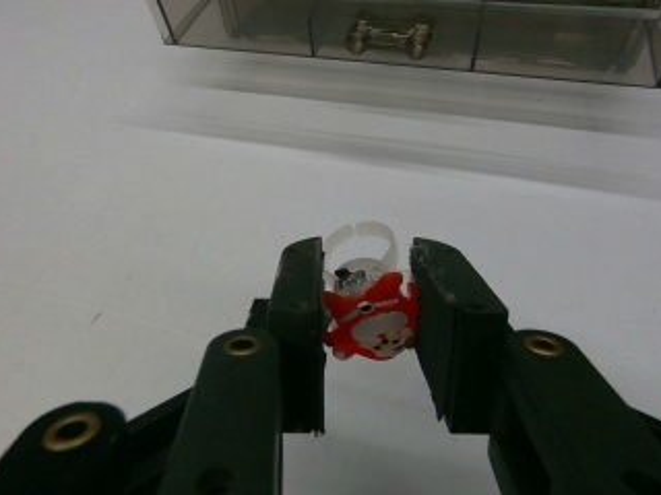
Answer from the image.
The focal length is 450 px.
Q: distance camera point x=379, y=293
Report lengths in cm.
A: approximately 9.0 cm
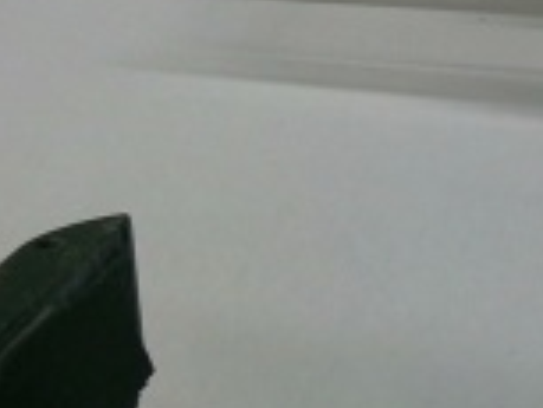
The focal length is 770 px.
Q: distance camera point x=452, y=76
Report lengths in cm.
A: approximately 21.2 cm
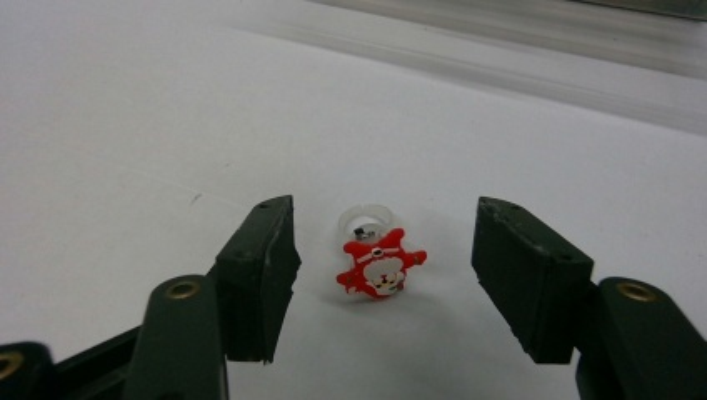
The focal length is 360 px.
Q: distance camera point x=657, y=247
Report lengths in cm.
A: approximately 12.8 cm
